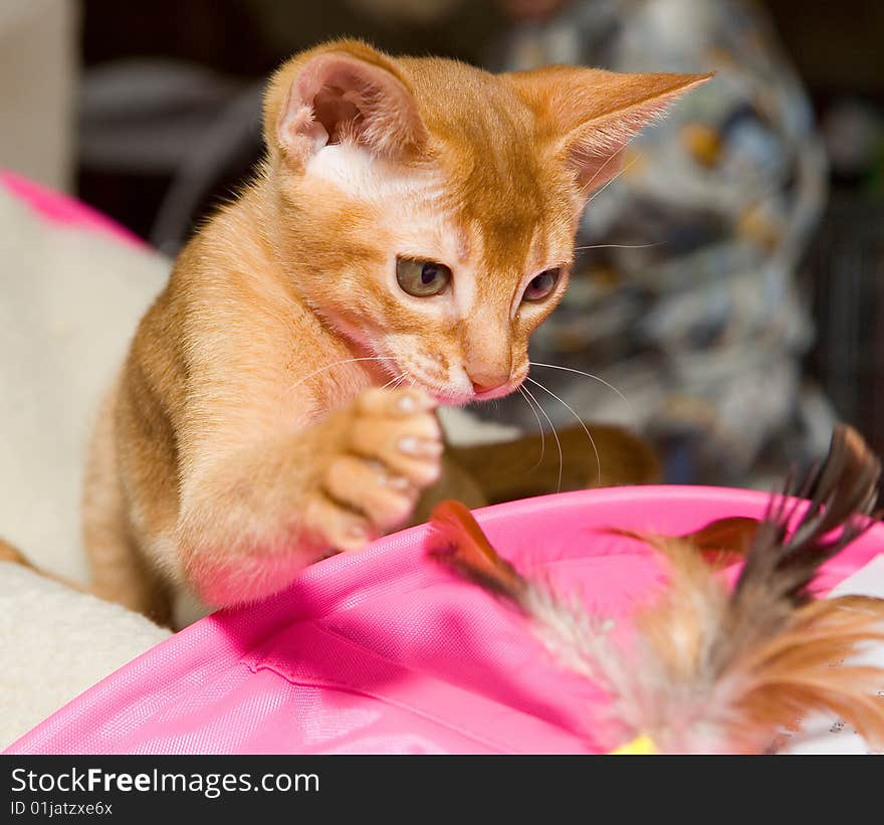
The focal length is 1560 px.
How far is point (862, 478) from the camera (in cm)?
35.0
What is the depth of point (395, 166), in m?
0.404
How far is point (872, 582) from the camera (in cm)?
38.4
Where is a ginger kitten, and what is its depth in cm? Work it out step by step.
Position in the image: (346, 312)
Edges: (109, 598), (551, 70)
Size in pixels = sqrt((551 - 109)^2 + (598 - 70)^2) = 689 px
Physical size: about 18.0 cm
Distance from the camera = focal length * physical size / size in pixels = 1560 * 18.0 / 689 = 40.8 cm
